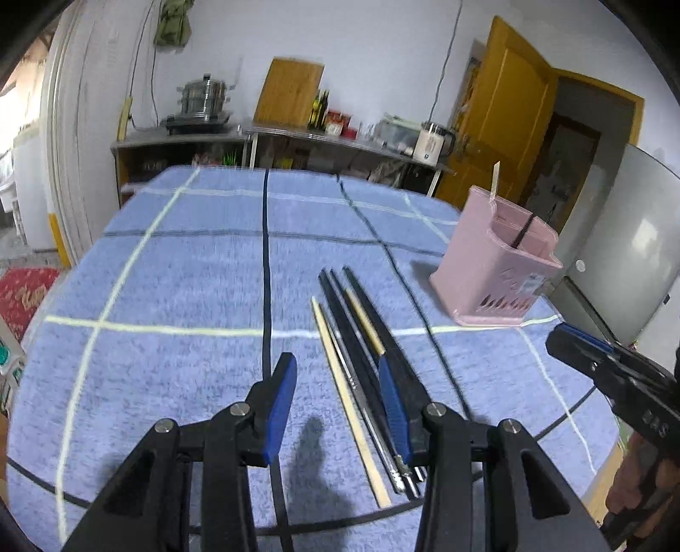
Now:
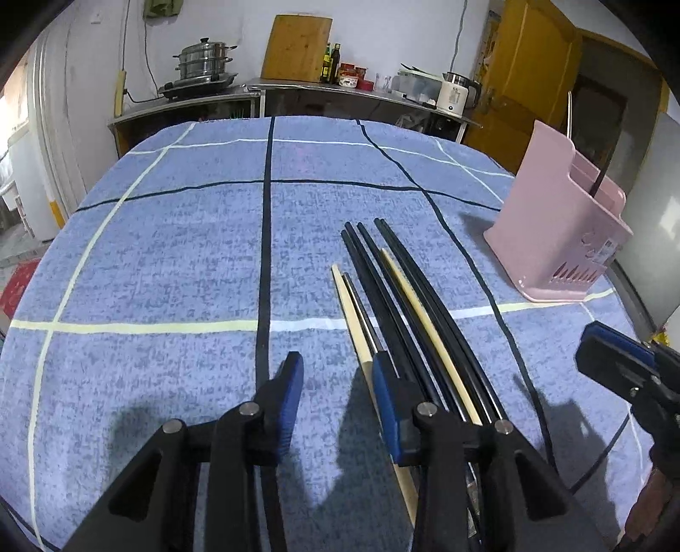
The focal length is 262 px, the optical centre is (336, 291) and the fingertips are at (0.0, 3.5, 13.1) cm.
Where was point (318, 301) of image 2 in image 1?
[301, 320]
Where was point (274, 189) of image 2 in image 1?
[270, 240]
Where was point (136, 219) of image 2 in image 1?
[164, 252]
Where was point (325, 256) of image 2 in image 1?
[307, 291]
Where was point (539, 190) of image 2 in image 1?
[469, 243]
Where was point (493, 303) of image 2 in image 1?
[427, 326]
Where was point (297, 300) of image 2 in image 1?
[288, 318]
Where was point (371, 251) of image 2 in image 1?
[338, 290]
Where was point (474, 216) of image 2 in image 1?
[422, 263]
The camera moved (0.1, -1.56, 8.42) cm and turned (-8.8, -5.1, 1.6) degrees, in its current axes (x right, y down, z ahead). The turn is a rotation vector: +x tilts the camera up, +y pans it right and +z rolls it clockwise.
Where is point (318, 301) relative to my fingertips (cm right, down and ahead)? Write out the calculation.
Same point in image 1: (301, 320)
Lens distortion: small
Corrected for the turn = (301, 320) rotated by (8.8, 5.1, -1.6) degrees = (325, 280)
Shift in y = 280 - 301 = -21 px
Pixels from centre = 280 - 291 = -11 px
Depth = (focal length * move down - pixels from centre * move ahead) / shift = (262 * (-1.56) - (-11) * 8.42) / (-21) = (-408.72 - (-92.62)) / (-21) = -316.1 / (-21) = 15.1 cm
Right of the camera = (x - centre x) * depth / focal length = (318 - 336) * 15.1 / 262 = -1.0 cm
Down from the camera = (y - centre y) * depth / focal length = (301 - 291) * 15.1 / 262 = 0.6 cm
Offset = (right, down, depth) - fingertips = (-1.0, 0.6, 15.1) - (0.0, 3.5, 13.1) = (-1.0, -2.9, 2.0) cm
Is that point where the fingertips would close? no
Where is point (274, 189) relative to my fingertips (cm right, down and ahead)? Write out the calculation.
Same point in image 1: (270, 240)
Lens distortion: too large to triangulate
Depth by eye: about 22.6 cm
Right of the camera: about -5.7 cm
Down from the camera: about -9.5 cm
Offset = (right, down, depth) - fingertips = (-5.7, -9.5, 22.6) - (0.0, 3.5, 13.1) = (-5.7, -13.0, 9.5) cm
Is that point where the fingertips would close? no
